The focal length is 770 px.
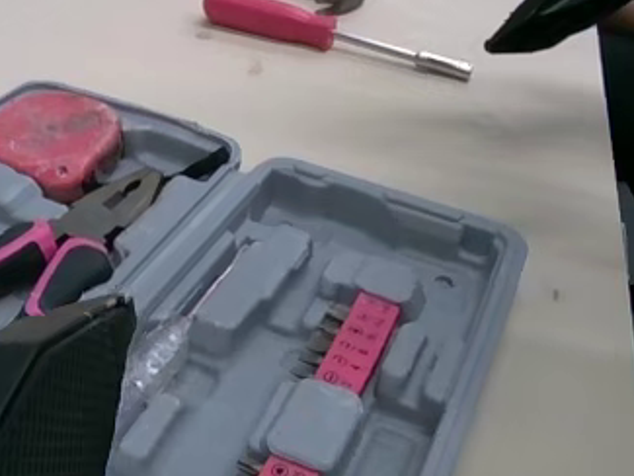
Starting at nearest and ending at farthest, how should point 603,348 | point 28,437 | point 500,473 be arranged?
point 28,437 < point 500,473 < point 603,348

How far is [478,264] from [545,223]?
0.190ft

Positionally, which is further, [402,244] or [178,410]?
[402,244]

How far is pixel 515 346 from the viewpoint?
28.5 cm

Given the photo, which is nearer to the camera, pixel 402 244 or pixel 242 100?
pixel 402 244

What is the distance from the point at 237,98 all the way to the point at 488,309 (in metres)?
0.203

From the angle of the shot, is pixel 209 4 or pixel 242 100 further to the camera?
pixel 209 4

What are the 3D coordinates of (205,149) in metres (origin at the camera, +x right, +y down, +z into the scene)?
(-0.049, -0.039, 0.343)

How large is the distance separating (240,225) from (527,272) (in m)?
0.120

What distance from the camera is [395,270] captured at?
287mm

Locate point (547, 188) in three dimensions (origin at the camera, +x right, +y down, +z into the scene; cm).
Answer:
(11.0, -2.4, 36.8)

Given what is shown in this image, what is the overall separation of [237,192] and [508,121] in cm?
17.7

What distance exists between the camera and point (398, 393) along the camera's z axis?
0.249 metres

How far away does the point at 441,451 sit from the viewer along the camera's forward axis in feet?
0.735

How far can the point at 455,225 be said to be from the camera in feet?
1.023

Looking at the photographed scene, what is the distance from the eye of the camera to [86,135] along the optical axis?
1.094 feet

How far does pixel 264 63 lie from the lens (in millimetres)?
449

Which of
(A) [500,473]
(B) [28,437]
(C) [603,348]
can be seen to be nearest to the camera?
(B) [28,437]

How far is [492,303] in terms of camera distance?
0.276 metres

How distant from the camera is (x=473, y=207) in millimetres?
353

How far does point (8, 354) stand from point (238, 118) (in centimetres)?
33.5

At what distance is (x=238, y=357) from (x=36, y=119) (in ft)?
0.509

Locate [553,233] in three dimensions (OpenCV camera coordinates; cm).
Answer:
(10.5, -0.2, 34.0)
